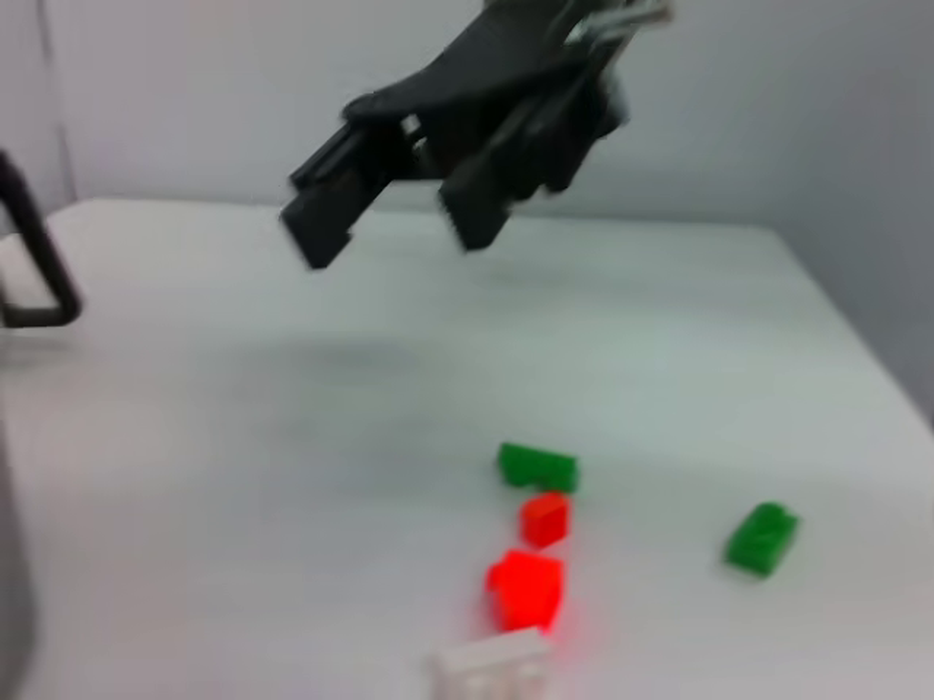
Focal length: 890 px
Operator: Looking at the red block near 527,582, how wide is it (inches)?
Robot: 0.9 in.
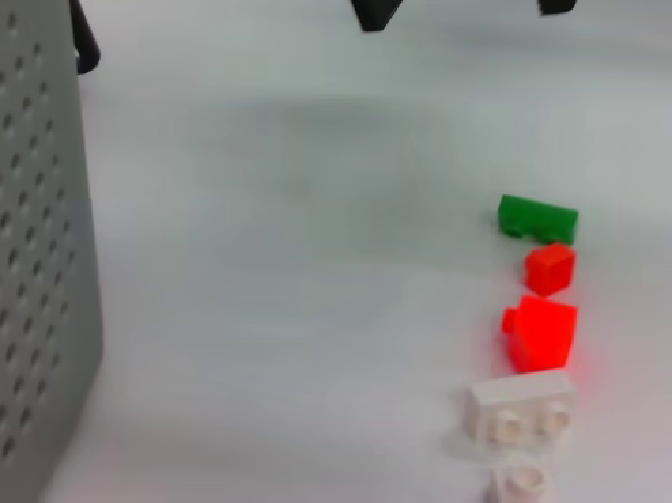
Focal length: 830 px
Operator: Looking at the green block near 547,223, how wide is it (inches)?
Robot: 0.6 in.
